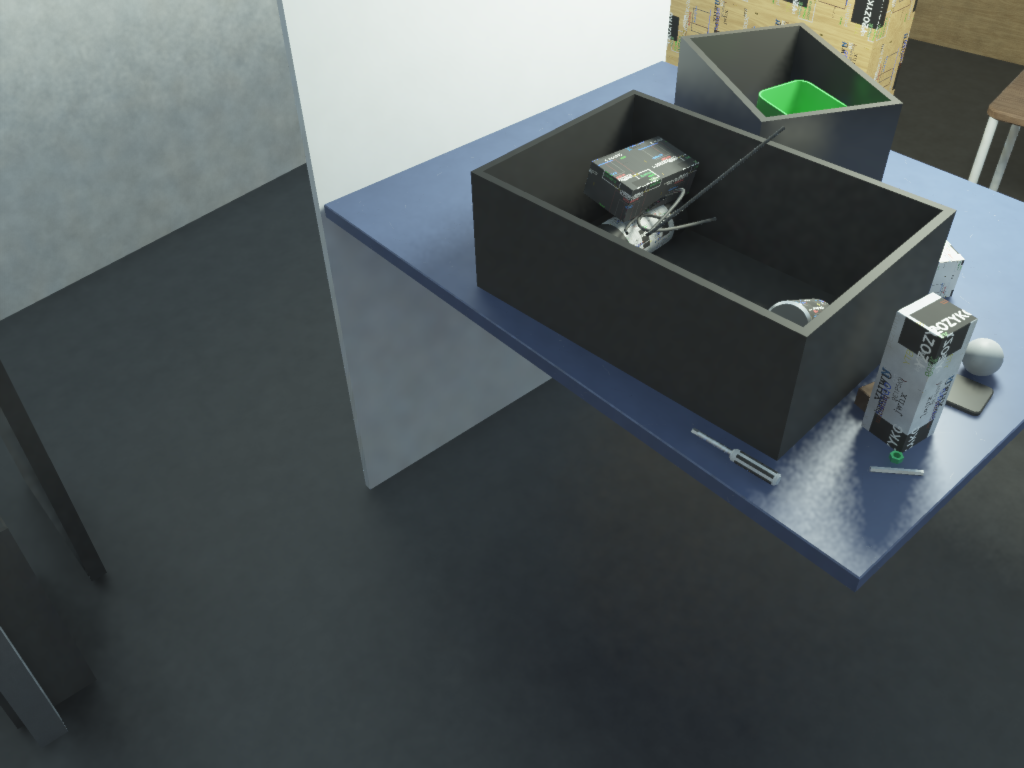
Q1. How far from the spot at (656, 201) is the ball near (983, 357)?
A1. 1.8ft.

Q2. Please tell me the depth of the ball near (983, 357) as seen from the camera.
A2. 4.5ft.

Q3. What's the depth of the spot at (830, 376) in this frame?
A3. 4.3ft.

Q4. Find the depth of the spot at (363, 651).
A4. 6.6ft.

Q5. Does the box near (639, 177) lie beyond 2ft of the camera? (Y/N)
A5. Y.

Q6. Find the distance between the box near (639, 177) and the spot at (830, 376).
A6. 1.6ft.

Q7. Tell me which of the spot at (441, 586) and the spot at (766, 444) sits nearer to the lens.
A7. The spot at (766, 444).

